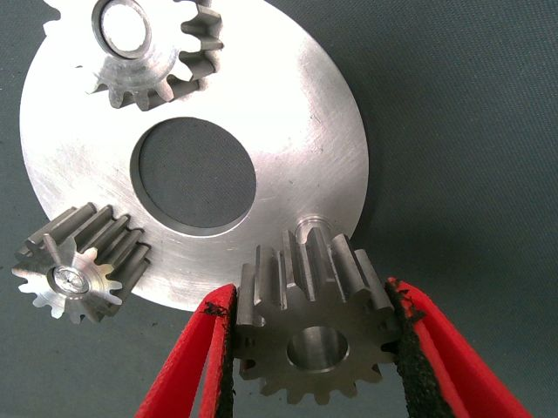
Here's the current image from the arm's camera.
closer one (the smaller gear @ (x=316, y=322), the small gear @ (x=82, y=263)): The smaller gear
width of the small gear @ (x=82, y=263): 4.0 cm
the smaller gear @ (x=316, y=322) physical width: 3.8 cm
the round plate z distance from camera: 11.6 cm
